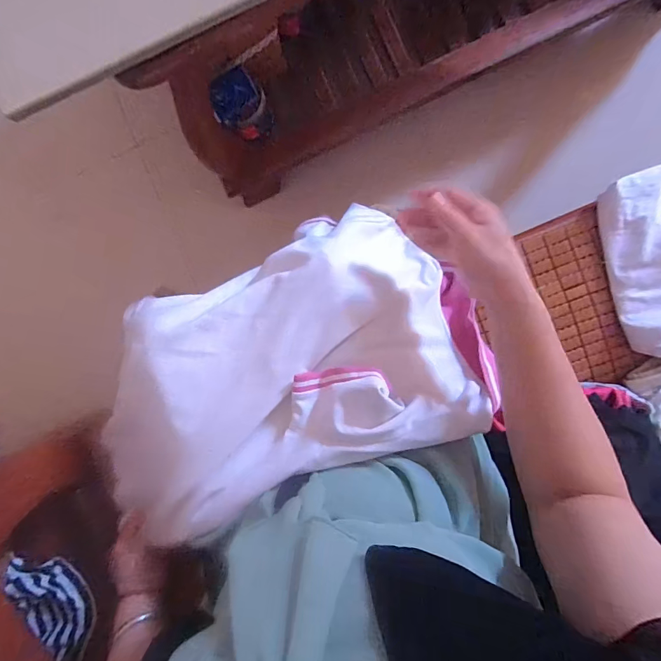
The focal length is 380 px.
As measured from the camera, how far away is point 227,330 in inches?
17.50

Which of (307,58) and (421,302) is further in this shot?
(307,58)

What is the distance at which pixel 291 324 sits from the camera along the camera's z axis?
42.9 cm

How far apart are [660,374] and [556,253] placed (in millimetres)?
201

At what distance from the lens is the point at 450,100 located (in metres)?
0.744

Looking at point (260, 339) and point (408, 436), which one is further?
point (260, 339)

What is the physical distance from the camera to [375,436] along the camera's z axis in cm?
37.4

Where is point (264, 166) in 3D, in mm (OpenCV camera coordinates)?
(-132, -329, 763)

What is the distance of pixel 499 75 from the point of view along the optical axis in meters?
0.704

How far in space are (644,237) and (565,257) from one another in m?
0.090

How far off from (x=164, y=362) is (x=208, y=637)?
11.25 inches

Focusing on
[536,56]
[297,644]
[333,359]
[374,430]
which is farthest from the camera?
[536,56]

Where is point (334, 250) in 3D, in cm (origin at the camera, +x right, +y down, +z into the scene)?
(0.5, -9.1, 43.4)

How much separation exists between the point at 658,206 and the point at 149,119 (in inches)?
43.87

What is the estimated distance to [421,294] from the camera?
0.469 metres

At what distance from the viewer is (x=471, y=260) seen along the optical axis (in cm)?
34.9

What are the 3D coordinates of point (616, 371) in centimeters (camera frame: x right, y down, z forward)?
(39.0, 5.6, 52.0)

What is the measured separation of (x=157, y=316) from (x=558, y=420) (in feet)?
1.402

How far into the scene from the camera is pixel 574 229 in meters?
0.508

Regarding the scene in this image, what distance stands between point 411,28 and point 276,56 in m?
0.257

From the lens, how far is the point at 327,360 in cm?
41.7

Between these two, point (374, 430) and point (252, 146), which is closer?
point (374, 430)

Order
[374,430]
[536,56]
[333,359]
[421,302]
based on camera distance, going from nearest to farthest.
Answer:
1. [374,430]
2. [333,359]
3. [421,302]
4. [536,56]
